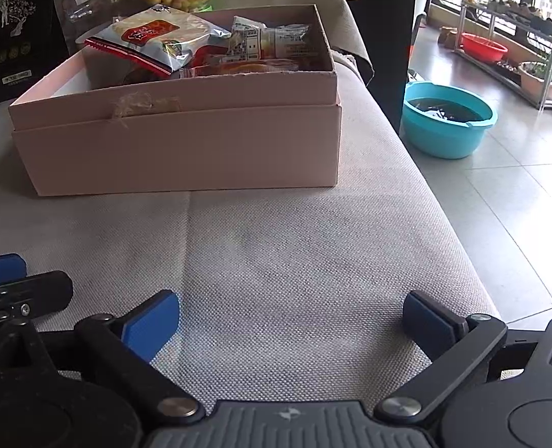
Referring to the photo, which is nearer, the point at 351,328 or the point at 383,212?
the point at 351,328

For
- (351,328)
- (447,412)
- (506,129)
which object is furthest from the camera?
(506,129)

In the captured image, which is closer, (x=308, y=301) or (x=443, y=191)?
(x=308, y=301)

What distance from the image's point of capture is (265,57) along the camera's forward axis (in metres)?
0.241

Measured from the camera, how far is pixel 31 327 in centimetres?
7.9

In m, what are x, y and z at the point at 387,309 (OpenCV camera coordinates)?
(0.047, 0.037, 0.154)

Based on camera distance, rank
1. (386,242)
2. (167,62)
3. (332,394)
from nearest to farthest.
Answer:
(332,394) < (386,242) < (167,62)

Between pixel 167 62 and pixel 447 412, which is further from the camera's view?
pixel 167 62

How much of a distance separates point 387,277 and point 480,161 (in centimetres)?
131.3

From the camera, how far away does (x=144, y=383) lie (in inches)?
2.52

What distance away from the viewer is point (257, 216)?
0.200 m

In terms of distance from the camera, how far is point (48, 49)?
37.3cm

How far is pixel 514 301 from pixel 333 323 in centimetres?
87.3

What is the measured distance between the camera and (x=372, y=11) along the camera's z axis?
2.976 feet

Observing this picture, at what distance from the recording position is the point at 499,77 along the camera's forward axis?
6.205 ft

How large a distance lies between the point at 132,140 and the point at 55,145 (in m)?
0.054

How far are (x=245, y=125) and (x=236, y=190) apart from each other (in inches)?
1.68

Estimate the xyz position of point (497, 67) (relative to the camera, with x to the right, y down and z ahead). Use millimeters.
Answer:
(1410, -990, 1972)

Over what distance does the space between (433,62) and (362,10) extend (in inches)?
58.76

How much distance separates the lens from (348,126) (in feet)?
0.871

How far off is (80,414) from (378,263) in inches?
5.75

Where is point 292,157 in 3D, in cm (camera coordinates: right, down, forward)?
(0.8, -3.5, 20.0)

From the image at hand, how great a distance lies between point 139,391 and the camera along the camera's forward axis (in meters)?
0.061
